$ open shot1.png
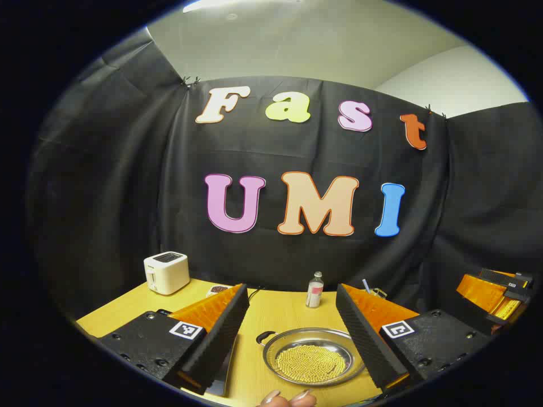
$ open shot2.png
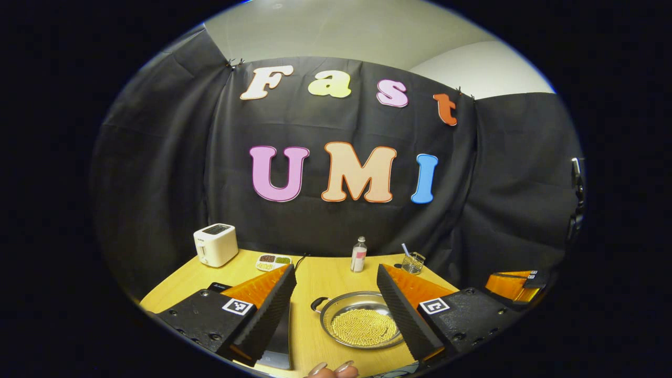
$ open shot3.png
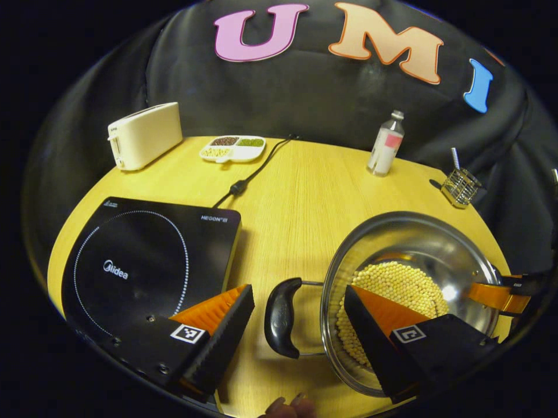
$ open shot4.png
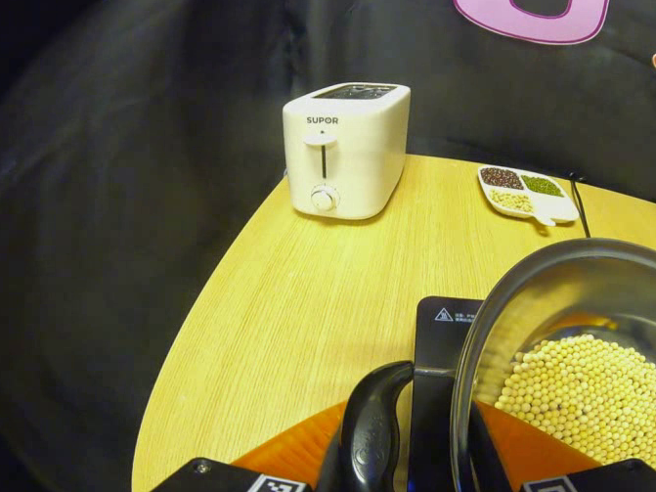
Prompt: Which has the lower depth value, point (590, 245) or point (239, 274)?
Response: point (590, 245)

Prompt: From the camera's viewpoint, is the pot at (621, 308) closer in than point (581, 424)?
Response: no

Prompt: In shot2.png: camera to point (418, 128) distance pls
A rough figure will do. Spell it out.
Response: thirty inches

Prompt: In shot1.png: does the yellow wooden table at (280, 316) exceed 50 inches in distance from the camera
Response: no

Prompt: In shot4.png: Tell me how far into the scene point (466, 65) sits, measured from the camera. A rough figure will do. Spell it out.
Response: seventeen inches

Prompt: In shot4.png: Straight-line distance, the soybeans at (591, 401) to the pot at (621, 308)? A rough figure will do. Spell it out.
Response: three inches

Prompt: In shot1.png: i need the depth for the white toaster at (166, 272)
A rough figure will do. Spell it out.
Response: twenty-three inches

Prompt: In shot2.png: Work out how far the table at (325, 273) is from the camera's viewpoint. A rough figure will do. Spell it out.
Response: twenty-five inches

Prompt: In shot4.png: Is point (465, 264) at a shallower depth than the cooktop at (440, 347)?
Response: no

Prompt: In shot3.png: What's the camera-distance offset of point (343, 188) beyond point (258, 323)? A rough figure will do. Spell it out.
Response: eight inches

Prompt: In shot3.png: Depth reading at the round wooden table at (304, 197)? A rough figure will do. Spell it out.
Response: thirteen inches

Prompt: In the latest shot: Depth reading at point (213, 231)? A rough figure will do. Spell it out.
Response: seventeen inches

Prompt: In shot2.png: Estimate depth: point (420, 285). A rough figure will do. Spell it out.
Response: four inches

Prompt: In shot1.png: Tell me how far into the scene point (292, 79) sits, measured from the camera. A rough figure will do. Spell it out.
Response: thirty-one inches

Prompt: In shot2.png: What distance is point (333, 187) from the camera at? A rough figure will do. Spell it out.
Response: thirty inches

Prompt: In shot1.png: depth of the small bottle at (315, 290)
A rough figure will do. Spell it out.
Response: twenty-four inches

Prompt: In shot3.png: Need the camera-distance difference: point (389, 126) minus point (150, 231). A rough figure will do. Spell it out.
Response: five inches

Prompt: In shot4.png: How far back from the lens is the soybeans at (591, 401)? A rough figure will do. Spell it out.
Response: five inches

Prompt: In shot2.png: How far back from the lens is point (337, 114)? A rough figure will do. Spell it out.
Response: twenty-nine inches

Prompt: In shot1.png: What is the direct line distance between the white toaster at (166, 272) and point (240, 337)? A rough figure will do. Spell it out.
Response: fifteen inches

